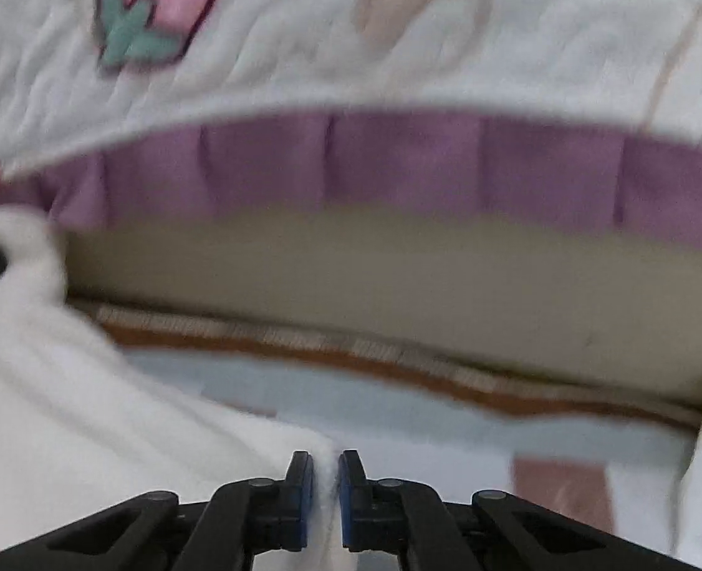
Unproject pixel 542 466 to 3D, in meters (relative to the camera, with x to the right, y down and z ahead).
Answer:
(0.101, 0.090, 0.212)

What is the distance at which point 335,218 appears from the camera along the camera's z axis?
0.774ft

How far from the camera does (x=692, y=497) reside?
0.648 feet

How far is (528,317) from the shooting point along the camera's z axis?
0.264 metres

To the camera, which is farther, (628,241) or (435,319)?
(435,319)

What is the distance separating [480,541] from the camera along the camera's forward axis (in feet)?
0.245

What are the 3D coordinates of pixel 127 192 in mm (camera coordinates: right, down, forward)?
(-118, -53, 225)

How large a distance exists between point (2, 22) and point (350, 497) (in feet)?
0.941

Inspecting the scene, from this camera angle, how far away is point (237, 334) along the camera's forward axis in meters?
0.252

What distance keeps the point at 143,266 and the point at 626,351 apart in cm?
31.9

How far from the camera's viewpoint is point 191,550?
0.061 metres

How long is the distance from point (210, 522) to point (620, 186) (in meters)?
0.183

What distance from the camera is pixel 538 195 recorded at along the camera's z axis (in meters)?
0.179

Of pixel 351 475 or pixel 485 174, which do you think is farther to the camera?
pixel 485 174

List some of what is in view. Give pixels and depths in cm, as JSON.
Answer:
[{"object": "purple frill", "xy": [395, 169], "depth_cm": 18.8}, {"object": "striped mat", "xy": [426, 412], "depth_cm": 22.9}]

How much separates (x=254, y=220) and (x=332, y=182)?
2.45 inches

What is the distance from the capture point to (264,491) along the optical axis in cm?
9.0

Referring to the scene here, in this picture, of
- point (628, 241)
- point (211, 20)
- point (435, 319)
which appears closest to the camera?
point (211, 20)
